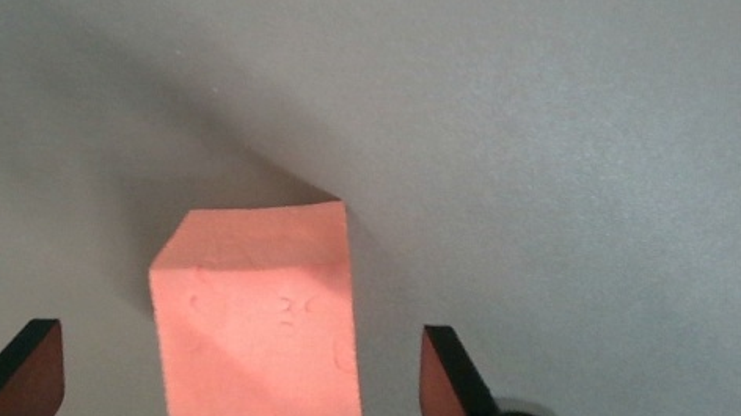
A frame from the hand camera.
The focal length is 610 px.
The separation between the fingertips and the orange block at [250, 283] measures 2.3 cm.
